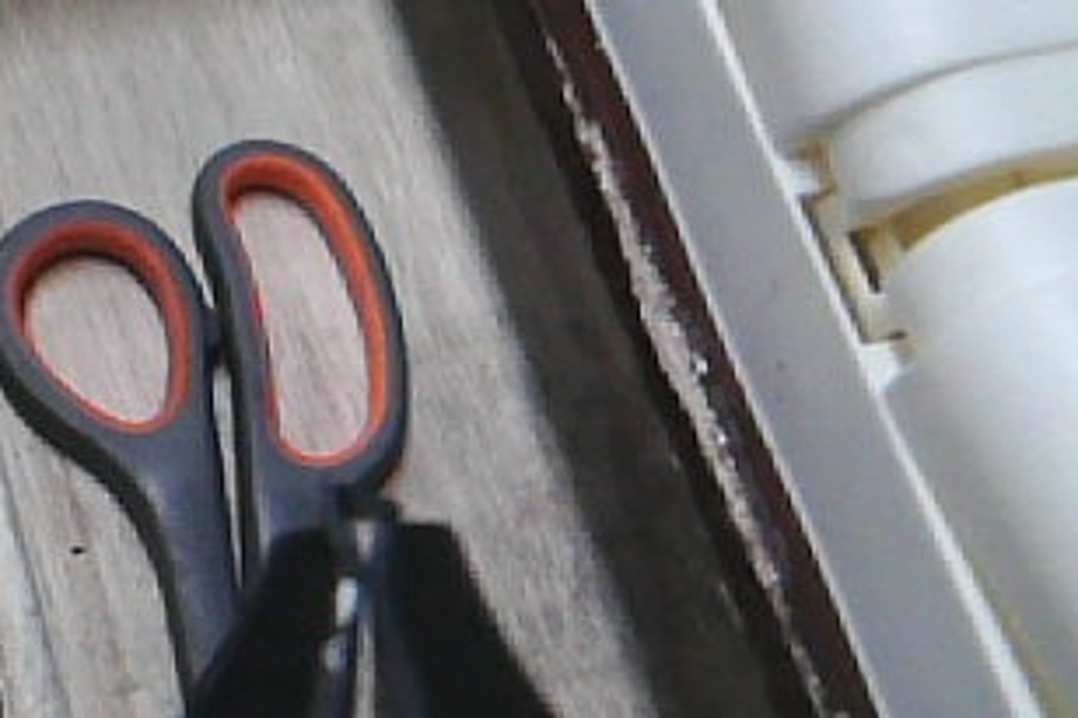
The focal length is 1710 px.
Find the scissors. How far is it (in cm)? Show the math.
Position in the image: (159, 460)
Endpoints: (86, 466), (388, 281)
Apparent size = √((388 − 86)² + (466 − 281)²) = 354 px
Real size ≈ 6.5 cm
Distance = focal length × real size / apparent size = 1710 × 6.5 / 354 = 31.4 cm
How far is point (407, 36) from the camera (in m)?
0.358
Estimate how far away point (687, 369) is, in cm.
23.5
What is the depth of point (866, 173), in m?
0.209
